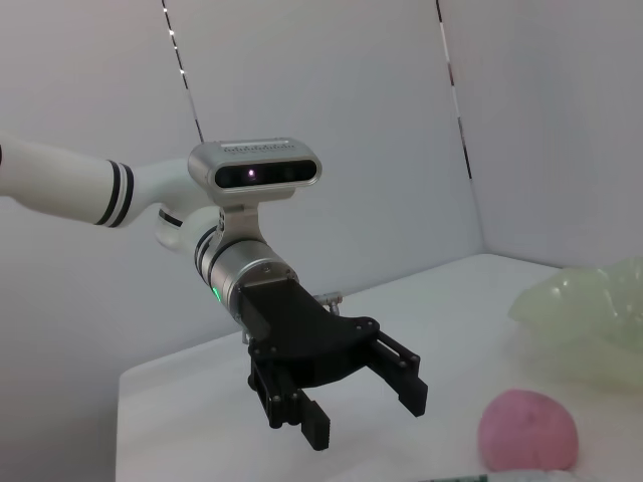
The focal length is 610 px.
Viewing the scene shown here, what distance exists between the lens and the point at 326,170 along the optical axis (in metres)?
0.93

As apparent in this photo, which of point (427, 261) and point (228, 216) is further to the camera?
point (427, 261)

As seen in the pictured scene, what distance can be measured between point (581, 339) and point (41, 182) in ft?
1.62

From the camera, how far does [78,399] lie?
2.818ft

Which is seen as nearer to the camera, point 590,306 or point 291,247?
point 590,306

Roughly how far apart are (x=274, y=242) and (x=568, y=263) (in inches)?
16.59

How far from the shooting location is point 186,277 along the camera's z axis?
886 mm

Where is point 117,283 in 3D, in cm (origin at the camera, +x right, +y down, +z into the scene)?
(-29.5, 5.8, 85.4)

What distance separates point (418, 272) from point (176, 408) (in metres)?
0.47

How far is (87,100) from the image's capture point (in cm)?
81.5

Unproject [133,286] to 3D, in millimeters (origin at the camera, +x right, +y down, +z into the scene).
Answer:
(-275, 63, 862)

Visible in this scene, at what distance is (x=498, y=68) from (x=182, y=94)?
441 millimetres

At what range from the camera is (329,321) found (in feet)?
1.31

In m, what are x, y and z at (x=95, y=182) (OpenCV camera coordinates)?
(-0.199, -0.052, 0.525)

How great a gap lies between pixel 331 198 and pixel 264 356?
1.963 feet

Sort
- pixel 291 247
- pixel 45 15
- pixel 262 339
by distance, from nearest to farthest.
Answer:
pixel 262 339 < pixel 45 15 < pixel 291 247

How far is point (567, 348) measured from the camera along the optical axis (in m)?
0.58

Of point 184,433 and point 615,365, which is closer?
point 615,365

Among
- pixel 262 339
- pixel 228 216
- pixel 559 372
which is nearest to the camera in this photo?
pixel 262 339

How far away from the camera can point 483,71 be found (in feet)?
2.90

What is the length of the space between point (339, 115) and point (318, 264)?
232 mm

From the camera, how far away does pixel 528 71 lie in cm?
79.8

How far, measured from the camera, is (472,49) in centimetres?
89.3
